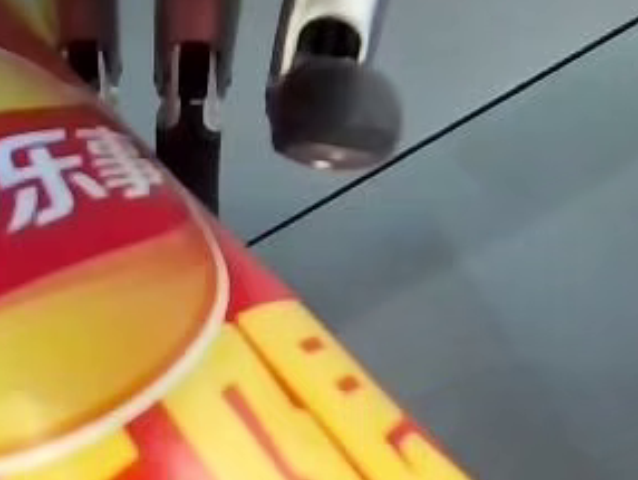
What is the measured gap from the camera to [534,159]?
0.896 feet

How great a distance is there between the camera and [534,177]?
271 millimetres

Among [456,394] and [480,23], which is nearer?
[456,394]

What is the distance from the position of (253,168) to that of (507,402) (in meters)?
0.117

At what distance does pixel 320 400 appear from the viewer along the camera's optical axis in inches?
2.85

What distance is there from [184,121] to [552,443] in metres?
0.156

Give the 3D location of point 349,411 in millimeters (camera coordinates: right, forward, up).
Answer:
(3, 73, -17)

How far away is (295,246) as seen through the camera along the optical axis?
261 millimetres

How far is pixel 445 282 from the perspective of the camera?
257mm

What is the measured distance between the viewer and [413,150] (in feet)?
0.912

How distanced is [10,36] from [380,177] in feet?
0.612

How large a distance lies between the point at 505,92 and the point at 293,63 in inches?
6.96

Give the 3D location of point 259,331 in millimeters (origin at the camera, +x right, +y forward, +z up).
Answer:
(-6, 75, -10)

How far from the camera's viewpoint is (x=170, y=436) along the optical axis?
2.48 inches

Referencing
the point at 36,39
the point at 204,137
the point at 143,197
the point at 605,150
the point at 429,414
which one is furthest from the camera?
the point at 605,150

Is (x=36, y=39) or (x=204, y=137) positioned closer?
(x=36, y=39)

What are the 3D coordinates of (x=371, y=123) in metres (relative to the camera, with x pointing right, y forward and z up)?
(0.008, 0.118, 0.019)

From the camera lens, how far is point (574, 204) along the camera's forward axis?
26.7 cm

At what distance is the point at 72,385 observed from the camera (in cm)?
6.3

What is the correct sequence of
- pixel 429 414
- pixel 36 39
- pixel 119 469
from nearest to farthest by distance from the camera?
1. pixel 119 469
2. pixel 36 39
3. pixel 429 414

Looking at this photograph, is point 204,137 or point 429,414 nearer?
point 204,137

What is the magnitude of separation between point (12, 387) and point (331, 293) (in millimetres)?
196
